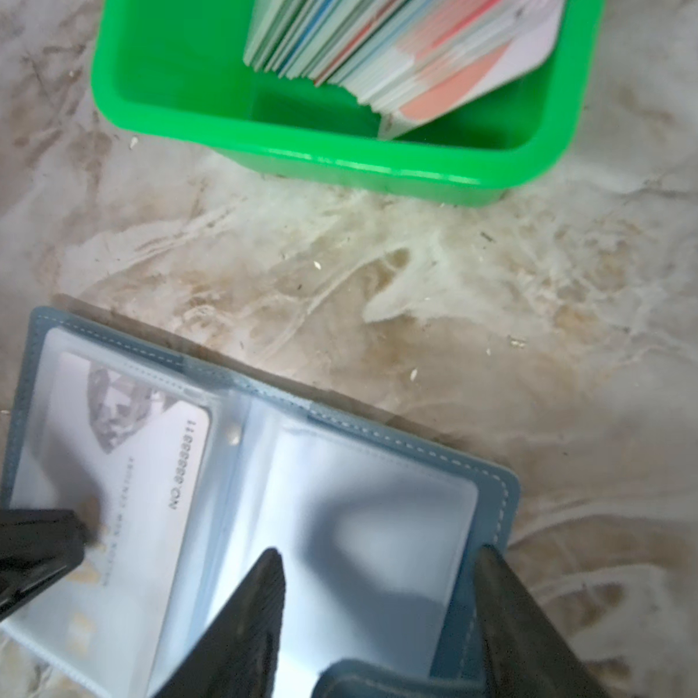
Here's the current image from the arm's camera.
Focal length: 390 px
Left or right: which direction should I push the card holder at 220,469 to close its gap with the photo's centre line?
right
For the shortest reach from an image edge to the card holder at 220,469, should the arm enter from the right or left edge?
left
